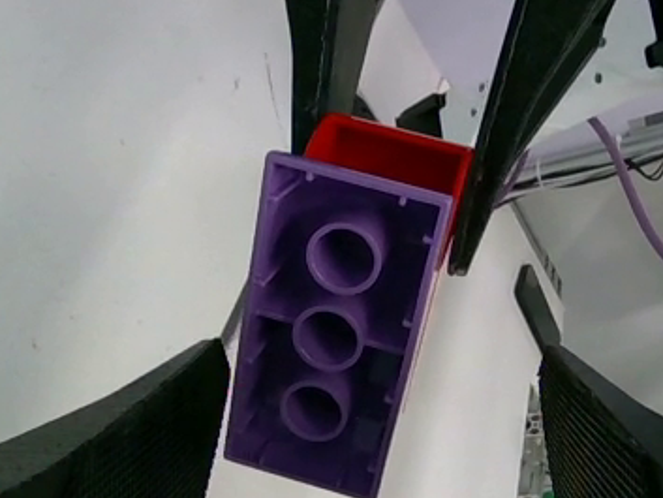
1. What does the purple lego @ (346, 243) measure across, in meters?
0.031
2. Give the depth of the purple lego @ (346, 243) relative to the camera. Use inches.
5.1
